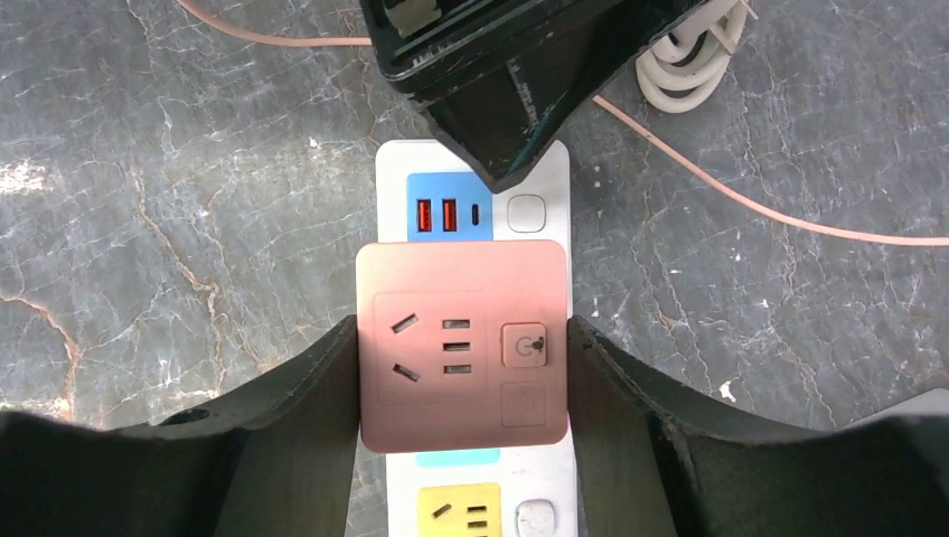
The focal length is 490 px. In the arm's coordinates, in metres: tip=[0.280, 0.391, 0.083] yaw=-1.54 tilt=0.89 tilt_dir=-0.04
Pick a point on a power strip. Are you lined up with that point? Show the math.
Power strip: at (423, 176)
Spot straight below the gripper: (466, 324)
Gap right in the image ≈ -0.014 m
Gap up in the image ≈ 0.053 m
Image right, in the arm's axes = (cos(yaw), sin(yaw)) = (cos(-1.54), sin(-1.54)) = (0.031, -1.000)
Image up, in the arm's axes = (-sin(yaw), cos(yaw)) = (1.000, 0.031)
Move = gap right × image right + gap up × image up = -0.014 × (0.031, -1.000) + 0.053 × (1.000, 0.031) = (0.053, 0.016) m
Target = tip + move = (0.280, 0.391) + (0.053, 0.016) = (0.333, 0.407) m
Length of the move = √(0.053² + 0.016²) = 0.055 m
Lined up (within 0.02 m)? 0.055 ≥ 0.02, so no
